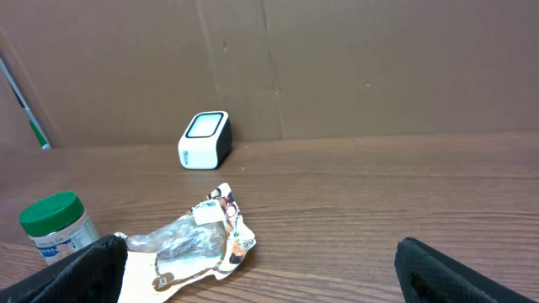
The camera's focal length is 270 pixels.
> How far would my fingertips travel in a straight line to get to the pouch at pixel 192,247? Use millimeters.
269 mm
> How far would my fingertips travel in a straight line to get to the jar at pixel 50,220? Use millimeters.
366 mm
